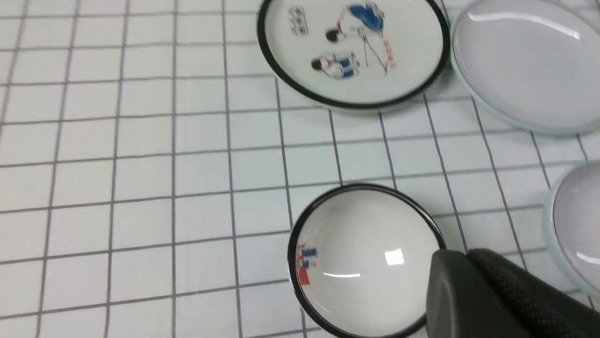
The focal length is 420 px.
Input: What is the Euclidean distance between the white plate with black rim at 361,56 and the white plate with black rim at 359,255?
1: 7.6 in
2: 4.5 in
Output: 1
